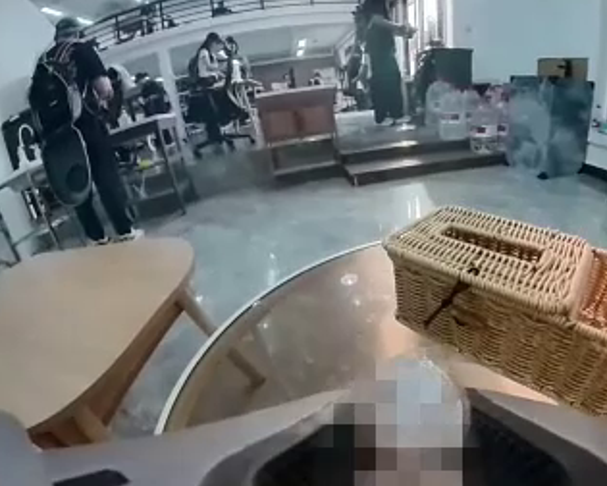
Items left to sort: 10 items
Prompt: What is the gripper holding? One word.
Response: Unclear

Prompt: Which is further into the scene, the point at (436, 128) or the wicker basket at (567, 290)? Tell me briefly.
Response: The point at (436, 128) is deeper.

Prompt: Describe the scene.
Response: A woven basket with a slot in its top sits on a round glass-topped table, next to a wooden surface with angled legs. Behind them is a shiny grey floor, with people, desks and low steps in a large bright room. The area between the gripper's jaws is pixelated.

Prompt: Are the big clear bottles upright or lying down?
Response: The big clear bottles are standing upright.

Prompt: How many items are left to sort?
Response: 10 items

